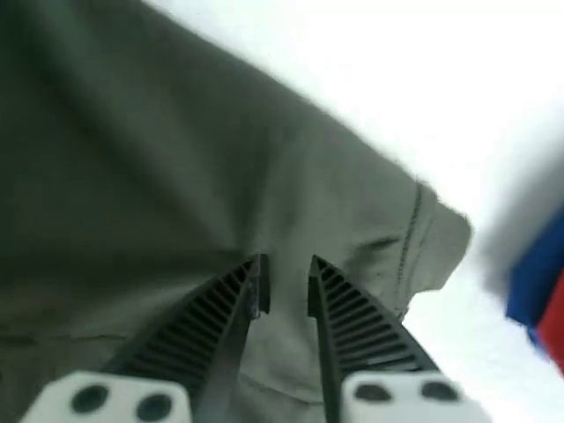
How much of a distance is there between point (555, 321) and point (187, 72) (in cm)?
17.6

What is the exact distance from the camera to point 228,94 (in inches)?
6.53

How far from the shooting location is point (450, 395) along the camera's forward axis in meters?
0.075

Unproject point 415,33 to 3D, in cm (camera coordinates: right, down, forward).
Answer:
(5.7, -7.0, 16.5)

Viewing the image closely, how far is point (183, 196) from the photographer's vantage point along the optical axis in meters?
0.166

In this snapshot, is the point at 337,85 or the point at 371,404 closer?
the point at 371,404

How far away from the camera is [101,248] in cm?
17.2

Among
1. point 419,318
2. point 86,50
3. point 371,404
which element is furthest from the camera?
point 419,318

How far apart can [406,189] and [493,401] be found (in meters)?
0.123

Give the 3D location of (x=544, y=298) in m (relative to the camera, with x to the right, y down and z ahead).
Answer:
(0.112, 0.039, 0.169)

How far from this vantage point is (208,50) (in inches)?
6.41

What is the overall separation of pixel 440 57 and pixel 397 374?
0.136m

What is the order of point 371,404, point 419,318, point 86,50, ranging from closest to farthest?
1. point 371,404
2. point 86,50
3. point 419,318

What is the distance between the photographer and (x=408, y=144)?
0.573 feet

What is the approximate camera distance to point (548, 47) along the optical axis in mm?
168

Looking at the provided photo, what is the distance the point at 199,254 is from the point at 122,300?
3.8 cm

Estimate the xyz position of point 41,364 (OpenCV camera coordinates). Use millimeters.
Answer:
(-102, 69, 174)

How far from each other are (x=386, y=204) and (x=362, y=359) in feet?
0.309

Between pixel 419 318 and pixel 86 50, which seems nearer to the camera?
pixel 86 50

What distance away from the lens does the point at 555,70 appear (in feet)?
0.557

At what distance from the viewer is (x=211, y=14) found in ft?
0.528

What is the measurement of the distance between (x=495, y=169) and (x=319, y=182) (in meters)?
0.081
